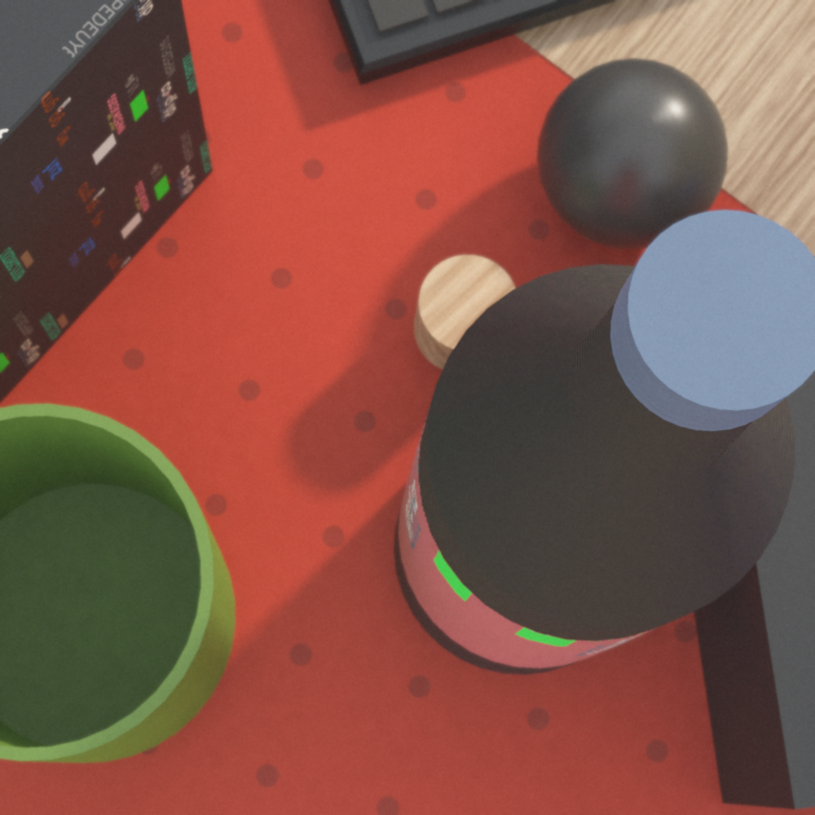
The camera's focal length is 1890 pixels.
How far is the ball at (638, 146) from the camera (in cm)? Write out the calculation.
Real span ≈ 5.5 cm
Edges: (549, 200), (713, 101)
Span in pixels = √((713 − 549)² + (200 − 101)²) = 192 px
Depth = focal length × real span / span in pixels = 1890 × 5.5 / 192 = 54.1 cm
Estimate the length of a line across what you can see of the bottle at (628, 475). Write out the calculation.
Real span ≈ 7.5 cm
Edges: (547, 274), (684, 615)
Span in pixels = √((684 − 547)² + (615 − 274)²) = 367 px
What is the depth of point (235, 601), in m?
0.563
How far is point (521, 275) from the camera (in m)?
0.586
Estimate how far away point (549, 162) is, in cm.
55.3
